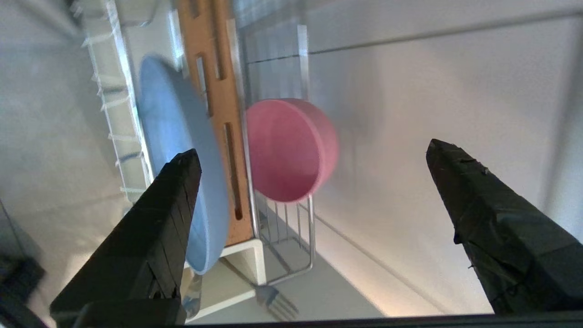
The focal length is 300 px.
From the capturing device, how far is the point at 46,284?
78.1cm

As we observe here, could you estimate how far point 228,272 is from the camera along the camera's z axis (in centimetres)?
39.0

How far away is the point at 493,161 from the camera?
0.736 ft

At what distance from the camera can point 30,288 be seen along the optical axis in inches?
27.87

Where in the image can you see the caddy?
[246,259]

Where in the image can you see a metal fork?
(278, 302)

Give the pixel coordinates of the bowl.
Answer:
(286, 151)

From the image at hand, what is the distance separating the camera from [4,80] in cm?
63.0
